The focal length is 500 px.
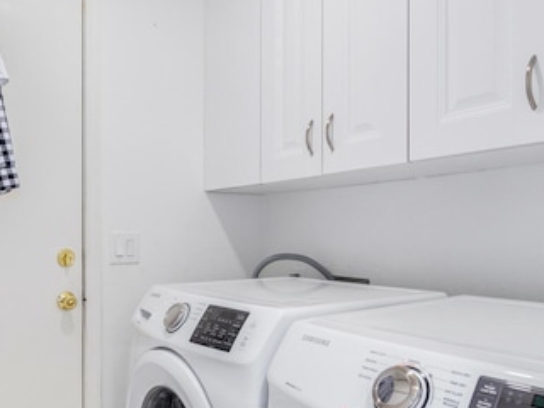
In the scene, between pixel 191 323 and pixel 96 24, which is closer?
pixel 191 323

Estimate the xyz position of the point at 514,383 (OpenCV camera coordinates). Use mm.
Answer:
(324, 247, 726)

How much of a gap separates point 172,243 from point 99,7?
941 millimetres

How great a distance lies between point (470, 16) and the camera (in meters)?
1.29

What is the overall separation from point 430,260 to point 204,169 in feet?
3.12

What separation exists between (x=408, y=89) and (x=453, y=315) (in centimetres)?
60

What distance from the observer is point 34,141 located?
5.50ft

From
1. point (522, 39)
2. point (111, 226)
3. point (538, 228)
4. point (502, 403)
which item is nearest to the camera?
point (502, 403)

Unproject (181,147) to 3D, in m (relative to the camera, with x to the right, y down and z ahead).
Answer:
(-0.38, -0.23, 2.06)

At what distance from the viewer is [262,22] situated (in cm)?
185

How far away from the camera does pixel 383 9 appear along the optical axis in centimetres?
146

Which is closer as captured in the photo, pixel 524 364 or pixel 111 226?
pixel 524 364

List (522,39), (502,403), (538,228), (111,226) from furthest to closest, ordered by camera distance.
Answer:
(111,226), (538,228), (522,39), (502,403)

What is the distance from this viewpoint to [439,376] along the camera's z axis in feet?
2.58

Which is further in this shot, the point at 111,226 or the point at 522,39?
the point at 111,226

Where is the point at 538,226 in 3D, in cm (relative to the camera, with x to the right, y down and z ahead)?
(71, 7, 149)

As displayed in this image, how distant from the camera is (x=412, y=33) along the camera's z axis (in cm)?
140

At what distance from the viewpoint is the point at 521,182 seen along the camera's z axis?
1529 mm

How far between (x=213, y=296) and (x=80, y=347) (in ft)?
2.35

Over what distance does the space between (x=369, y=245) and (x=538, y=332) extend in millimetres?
930

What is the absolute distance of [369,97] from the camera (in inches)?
58.9

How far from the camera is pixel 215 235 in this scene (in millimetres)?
2132

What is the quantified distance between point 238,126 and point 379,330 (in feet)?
3.84
